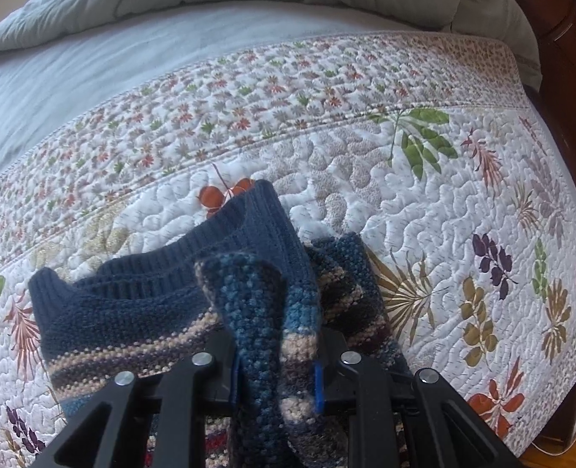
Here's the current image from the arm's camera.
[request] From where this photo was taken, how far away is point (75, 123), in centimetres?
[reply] I'd estimate 23.0cm.
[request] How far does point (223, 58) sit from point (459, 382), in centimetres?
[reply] Close to 45.7cm.
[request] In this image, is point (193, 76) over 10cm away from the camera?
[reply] Yep
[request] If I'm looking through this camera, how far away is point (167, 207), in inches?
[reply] It's about 8.3in away.
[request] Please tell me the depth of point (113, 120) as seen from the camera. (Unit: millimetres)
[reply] I'd estimate 233mm.
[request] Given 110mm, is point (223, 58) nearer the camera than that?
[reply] Nope
